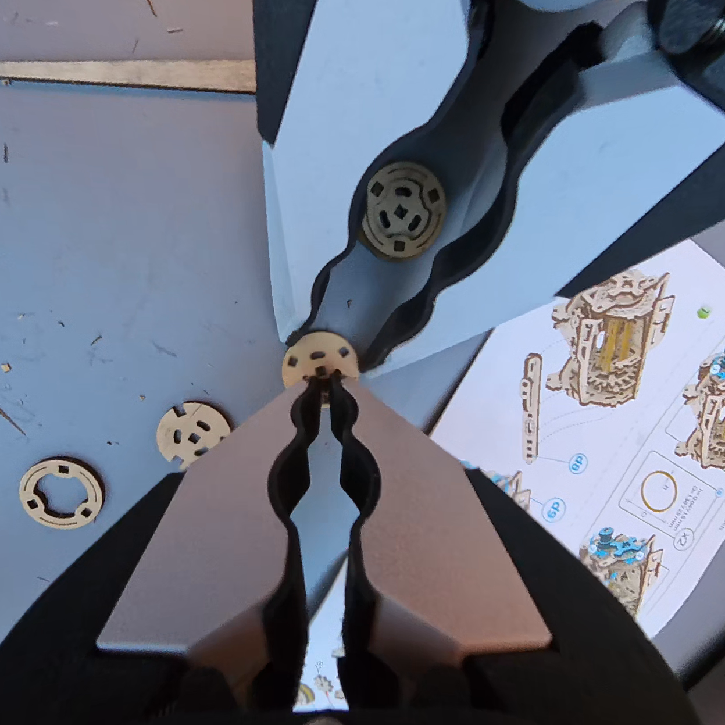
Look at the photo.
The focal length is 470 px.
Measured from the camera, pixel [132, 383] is fifteen centimetres away.
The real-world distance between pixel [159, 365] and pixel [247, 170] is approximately six centimetres.
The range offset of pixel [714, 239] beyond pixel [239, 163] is three centimetres.
